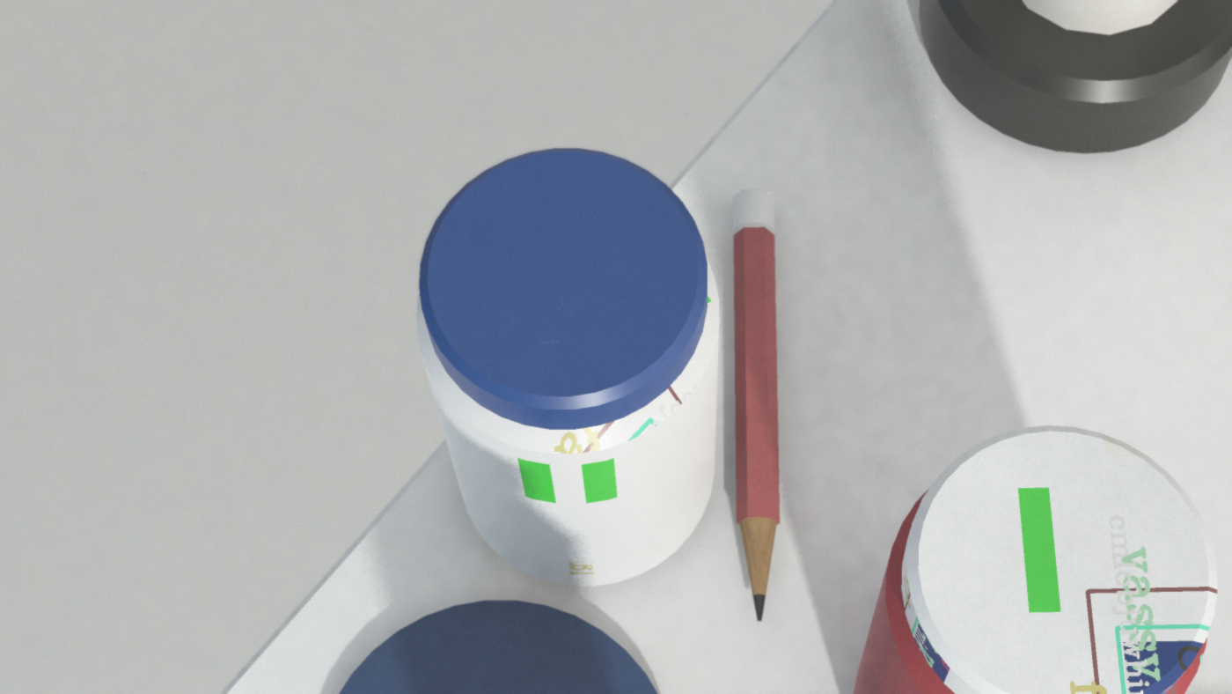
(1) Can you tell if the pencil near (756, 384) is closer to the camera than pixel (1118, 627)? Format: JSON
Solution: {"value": false}
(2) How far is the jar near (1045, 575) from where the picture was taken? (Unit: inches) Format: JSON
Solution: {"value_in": 16.1}
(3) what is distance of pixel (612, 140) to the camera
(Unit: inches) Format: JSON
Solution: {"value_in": 62.6}
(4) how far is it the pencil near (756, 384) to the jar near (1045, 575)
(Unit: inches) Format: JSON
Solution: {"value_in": 5.8}
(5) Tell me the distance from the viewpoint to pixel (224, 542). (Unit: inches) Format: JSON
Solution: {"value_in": 58.1}
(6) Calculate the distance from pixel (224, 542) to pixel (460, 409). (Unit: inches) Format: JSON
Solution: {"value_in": 41.6}
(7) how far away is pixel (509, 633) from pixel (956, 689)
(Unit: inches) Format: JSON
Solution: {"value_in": 5.8}
